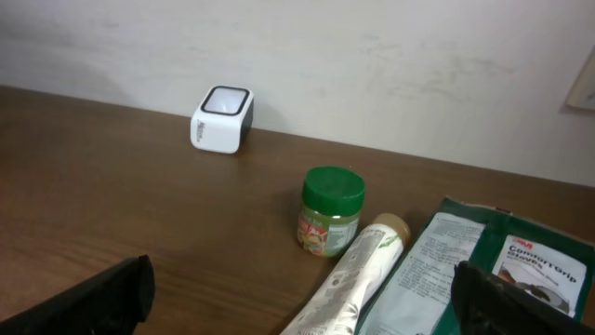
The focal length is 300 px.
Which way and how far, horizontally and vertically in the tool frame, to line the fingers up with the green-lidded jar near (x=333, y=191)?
It's 3.8 centimetres right and 7.9 centimetres down.
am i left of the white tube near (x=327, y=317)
Yep
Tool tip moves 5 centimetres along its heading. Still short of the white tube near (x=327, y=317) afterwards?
Yep
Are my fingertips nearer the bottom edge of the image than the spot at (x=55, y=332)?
Nope.
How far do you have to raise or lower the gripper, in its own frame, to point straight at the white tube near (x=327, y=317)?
The TCP, moving up or down in the gripper's frame to center on the white tube near (x=327, y=317), needs to go 13.5 centimetres down.
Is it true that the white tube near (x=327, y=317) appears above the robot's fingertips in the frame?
Nope.
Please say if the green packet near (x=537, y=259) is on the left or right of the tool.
Hmm, right.
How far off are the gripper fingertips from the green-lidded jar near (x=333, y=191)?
21.6 centimetres away.
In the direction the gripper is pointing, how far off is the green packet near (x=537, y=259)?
14.0 centimetres forward.
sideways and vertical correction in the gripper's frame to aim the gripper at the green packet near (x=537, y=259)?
Move the gripper 21.8 centimetres right and 11.7 centimetres down.
